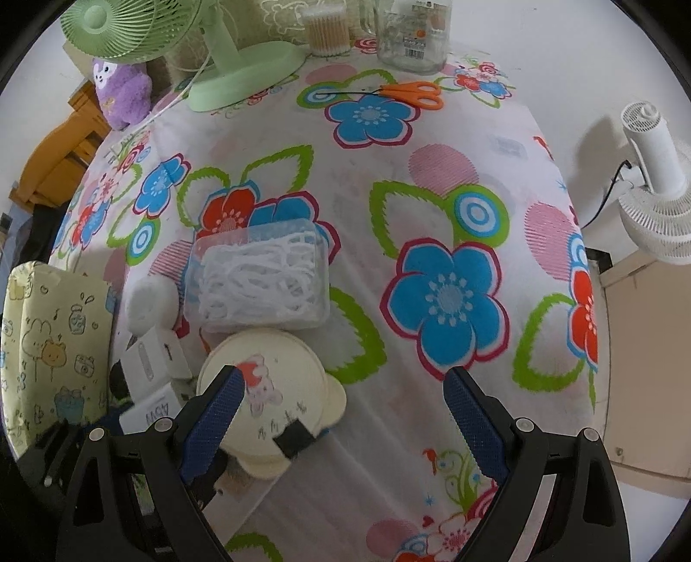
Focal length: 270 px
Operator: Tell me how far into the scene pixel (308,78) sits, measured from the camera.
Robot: I'd say 22.8 centimeters.
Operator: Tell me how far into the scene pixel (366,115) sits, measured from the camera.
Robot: I'd say 19.7 centimeters.
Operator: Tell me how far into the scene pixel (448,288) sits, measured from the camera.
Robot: I'd say 14.9 centimeters.
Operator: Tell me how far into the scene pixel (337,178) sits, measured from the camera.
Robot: I'd say 18.0 centimeters.
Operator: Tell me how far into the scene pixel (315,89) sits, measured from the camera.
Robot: I'd say 21.9 centimeters.
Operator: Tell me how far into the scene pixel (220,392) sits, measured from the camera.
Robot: I'd say 8.8 centimeters.
